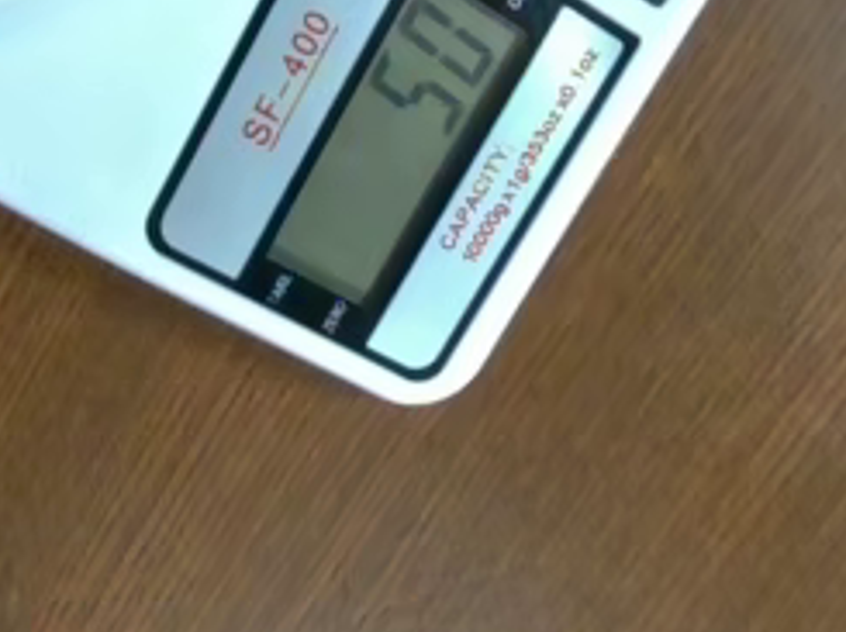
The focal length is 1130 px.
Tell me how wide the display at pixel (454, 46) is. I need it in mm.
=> 18
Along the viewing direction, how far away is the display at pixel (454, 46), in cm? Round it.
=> 18
